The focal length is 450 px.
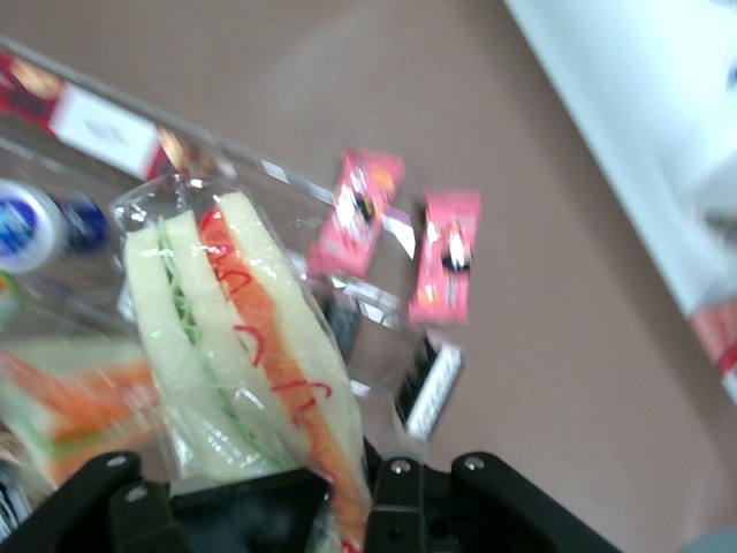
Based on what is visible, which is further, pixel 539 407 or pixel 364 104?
pixel 539 407

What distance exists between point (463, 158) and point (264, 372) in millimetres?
414

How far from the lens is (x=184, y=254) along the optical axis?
0.136 meters

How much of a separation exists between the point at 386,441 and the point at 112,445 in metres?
0.309

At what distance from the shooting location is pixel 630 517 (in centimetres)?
52.8

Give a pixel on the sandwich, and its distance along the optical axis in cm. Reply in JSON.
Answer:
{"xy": [235, 345], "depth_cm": 12.1}

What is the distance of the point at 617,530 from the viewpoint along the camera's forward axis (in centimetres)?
52.8

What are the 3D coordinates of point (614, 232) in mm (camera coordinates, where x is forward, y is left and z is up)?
(500, -273, 51)

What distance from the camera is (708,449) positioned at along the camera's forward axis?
0.530 meters

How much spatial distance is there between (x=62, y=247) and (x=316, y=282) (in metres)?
0.225

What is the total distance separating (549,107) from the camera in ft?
1.586

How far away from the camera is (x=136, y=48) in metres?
0.448

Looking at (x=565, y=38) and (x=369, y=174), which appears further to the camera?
(x=565, y=38)

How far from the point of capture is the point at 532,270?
496 millimetres

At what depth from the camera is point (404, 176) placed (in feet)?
1.566

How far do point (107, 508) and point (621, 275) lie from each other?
536mm

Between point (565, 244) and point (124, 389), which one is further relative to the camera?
point (565, 244)

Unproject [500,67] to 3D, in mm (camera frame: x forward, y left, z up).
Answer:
(476, -137, 226)
